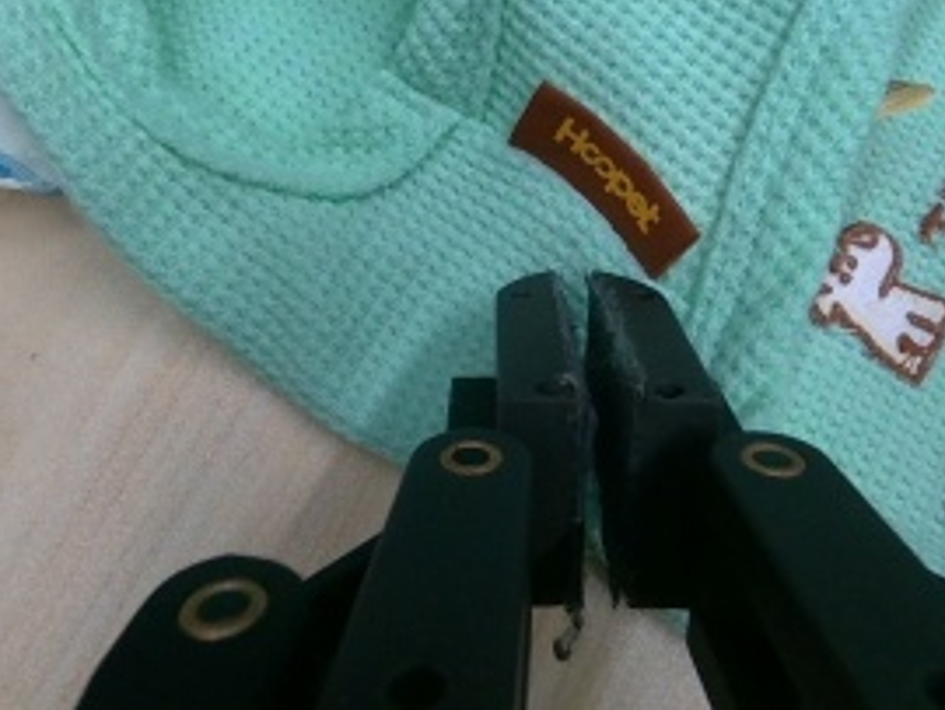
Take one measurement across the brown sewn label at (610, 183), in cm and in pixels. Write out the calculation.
True size ≈ 2.7 cm
Opposite edges: (530, 106), (682, 251)
Size in the image = √((682 - 530)² + (251 - 106)²) = 210 px
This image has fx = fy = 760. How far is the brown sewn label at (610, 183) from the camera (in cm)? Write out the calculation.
Depth = focal length · true size / size in the image = 760 · 2.7 / 210 = 9.8 cm
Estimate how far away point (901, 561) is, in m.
0.06
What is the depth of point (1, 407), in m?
0.11
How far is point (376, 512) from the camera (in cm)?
10.4
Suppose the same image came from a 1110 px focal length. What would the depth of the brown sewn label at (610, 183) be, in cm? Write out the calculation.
Depth = focal length · true size / size in the image = 1110 · 2.7 / 210 = 14.3 cm
